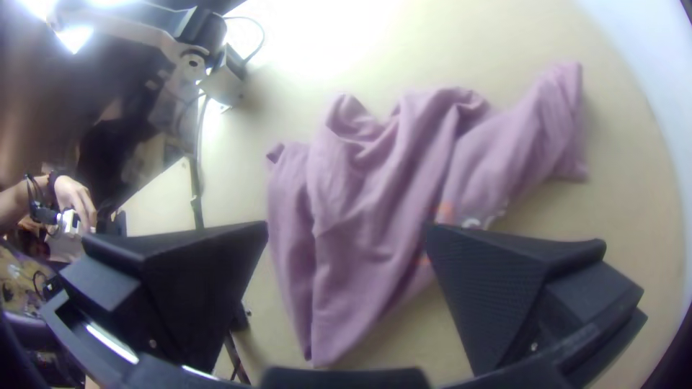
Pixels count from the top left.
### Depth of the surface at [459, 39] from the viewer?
Approx. 277 mm.

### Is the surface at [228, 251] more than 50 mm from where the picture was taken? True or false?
True.

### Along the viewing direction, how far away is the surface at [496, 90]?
Approx. 245 mm.

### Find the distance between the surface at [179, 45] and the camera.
Approx. 228 mm.

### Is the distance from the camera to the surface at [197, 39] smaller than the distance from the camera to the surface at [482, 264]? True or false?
False.

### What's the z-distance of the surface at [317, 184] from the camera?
Approx. 221 mm.

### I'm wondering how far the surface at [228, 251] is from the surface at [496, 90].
Approx. 300 mm.

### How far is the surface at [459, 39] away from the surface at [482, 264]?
Approx. 313 mm.

